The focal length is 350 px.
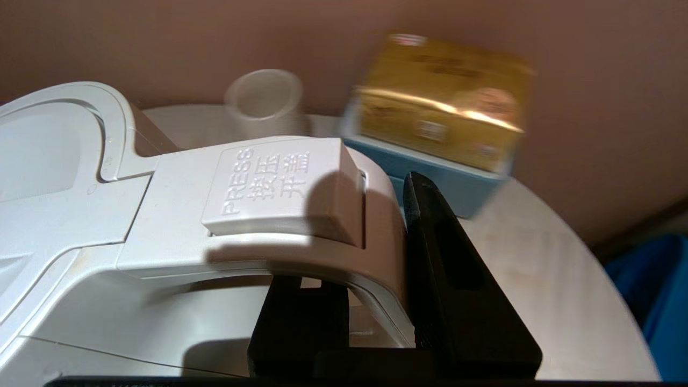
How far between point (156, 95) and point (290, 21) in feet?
0.841

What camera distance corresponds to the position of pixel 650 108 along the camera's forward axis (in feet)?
1.270

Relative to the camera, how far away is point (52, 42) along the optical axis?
432 millimetres

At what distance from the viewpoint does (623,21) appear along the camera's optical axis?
12.08 inches

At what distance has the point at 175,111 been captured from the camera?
498 mm

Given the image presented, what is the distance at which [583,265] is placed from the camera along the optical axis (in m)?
0.358

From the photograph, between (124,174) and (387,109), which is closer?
(124,174)

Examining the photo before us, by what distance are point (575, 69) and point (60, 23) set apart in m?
0.580

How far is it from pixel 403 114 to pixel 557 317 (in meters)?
0.248

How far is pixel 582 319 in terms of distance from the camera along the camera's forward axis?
33.2 cm

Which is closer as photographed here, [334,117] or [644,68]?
[644,68]

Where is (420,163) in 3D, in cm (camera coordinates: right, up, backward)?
(7.0, 3.0, -32.0)

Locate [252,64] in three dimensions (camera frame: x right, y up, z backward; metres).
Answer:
(-0.111, 0.160, -0.419)

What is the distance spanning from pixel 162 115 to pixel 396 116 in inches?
14.55

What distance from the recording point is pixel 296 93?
36.2cm

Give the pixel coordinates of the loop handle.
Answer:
[371, 215]

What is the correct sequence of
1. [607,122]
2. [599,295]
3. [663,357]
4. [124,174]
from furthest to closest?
[663,357]
[607,122]
[599,295]
[124,174]

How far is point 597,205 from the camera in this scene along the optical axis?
58.1cm
